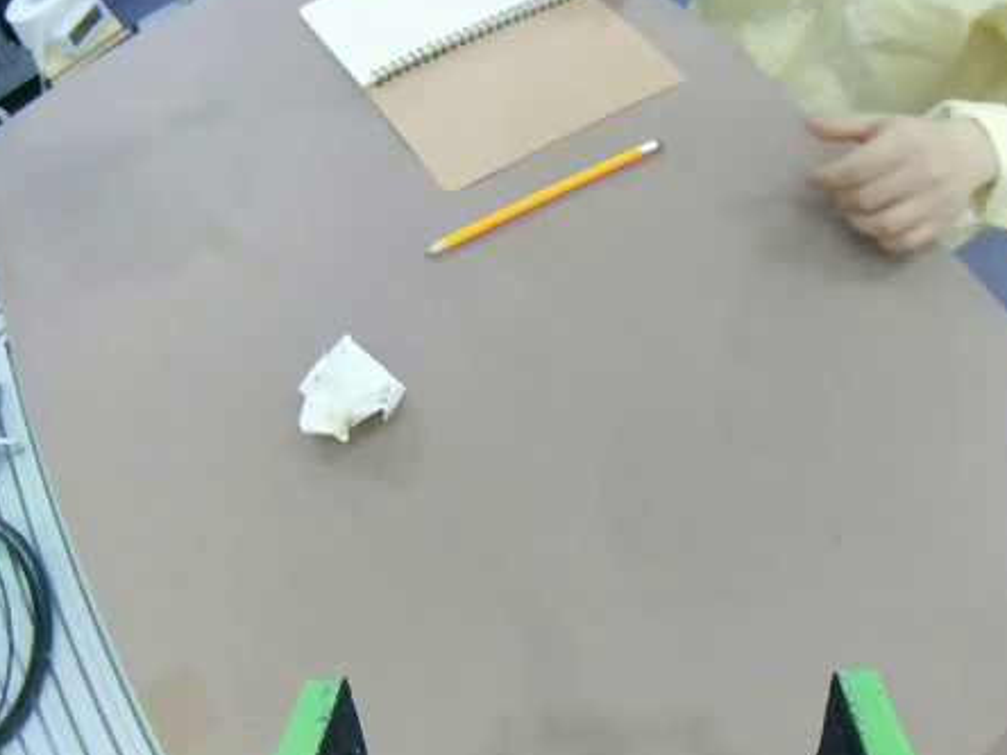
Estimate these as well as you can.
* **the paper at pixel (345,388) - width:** 5.7 centimetres
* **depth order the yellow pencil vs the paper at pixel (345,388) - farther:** The yellow pencil
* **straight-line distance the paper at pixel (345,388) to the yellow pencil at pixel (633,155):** 25.3 centimetres
